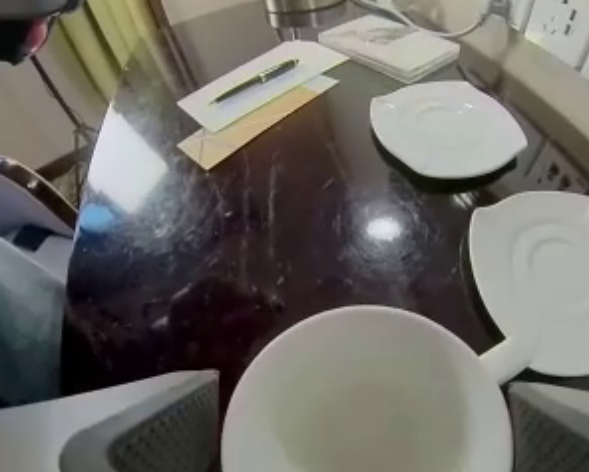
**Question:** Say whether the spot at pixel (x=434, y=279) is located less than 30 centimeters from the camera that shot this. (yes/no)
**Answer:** yes

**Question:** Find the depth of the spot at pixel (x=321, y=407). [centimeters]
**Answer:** 8 centimeters

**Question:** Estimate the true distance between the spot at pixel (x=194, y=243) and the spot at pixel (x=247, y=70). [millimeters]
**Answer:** 276 millimeters

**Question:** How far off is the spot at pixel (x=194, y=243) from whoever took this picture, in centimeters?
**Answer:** 25 centimeters

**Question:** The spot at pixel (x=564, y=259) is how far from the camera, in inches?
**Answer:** 6 inches

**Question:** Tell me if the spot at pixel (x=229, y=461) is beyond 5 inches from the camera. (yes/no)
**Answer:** no

